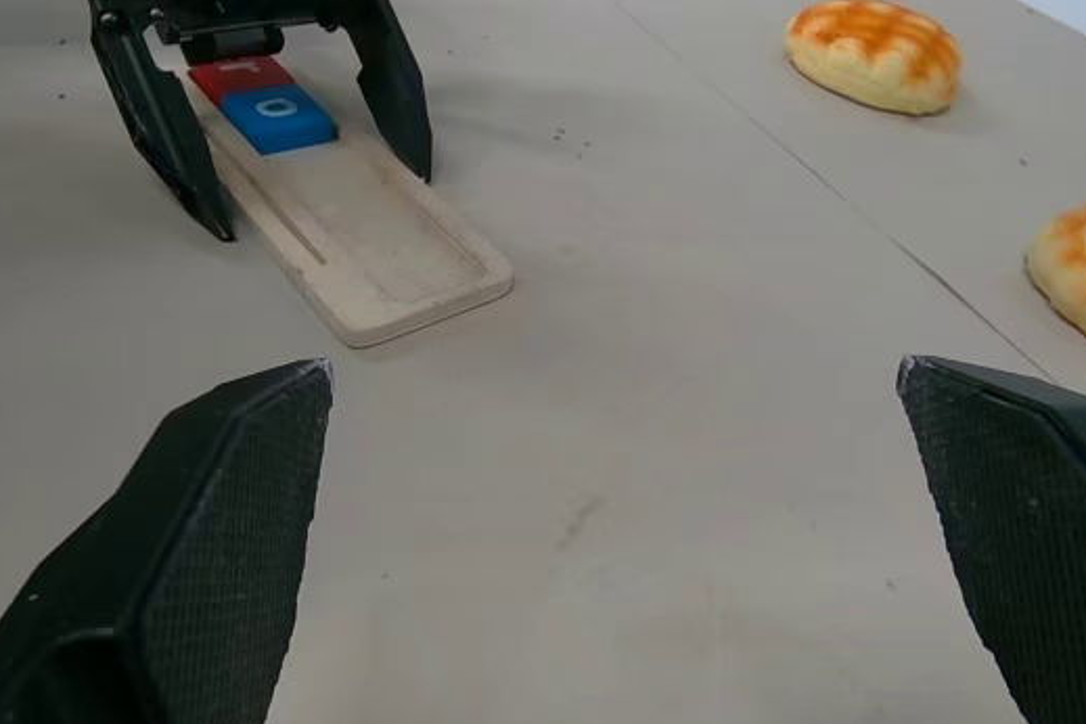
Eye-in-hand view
Edge to edge, the blue block spans 0.032 metres.
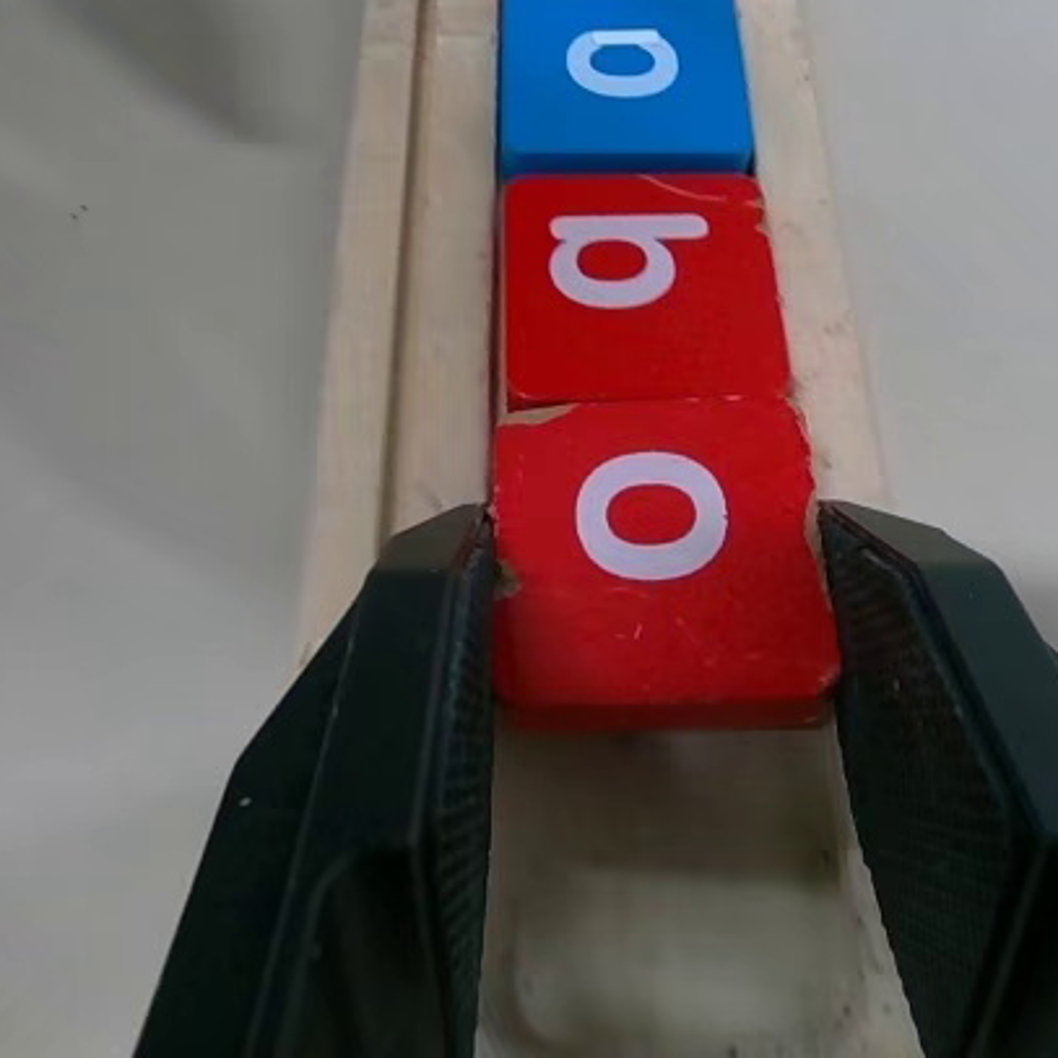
Edge to edge, the red letter block at (x=661, y=604) spans 0.028 metres.
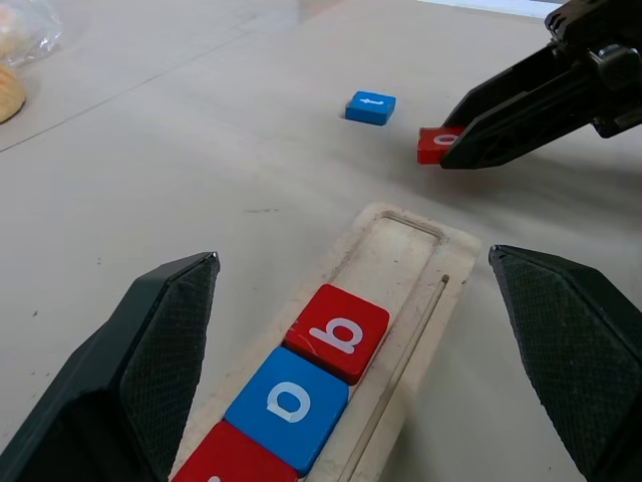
Edge to edge, the red tile at (x=337, y=331) spans 0.031 metres.
